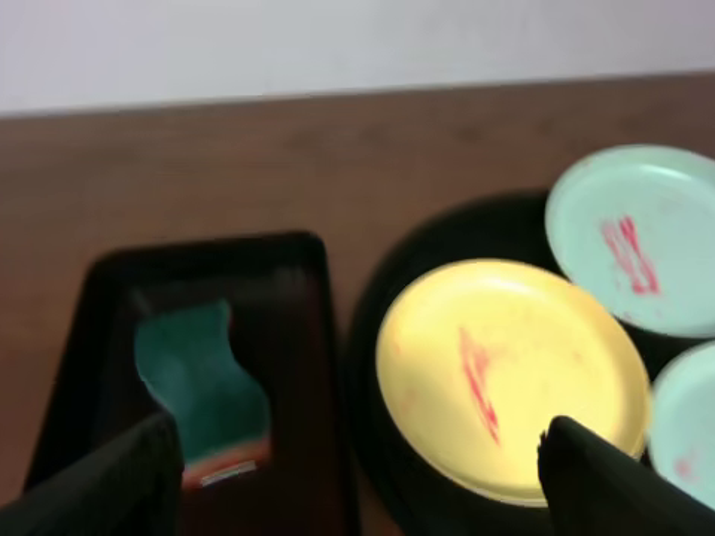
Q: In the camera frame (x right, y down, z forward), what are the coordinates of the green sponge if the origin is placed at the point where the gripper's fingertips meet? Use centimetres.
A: (-10.7, 4.4, 22.8)
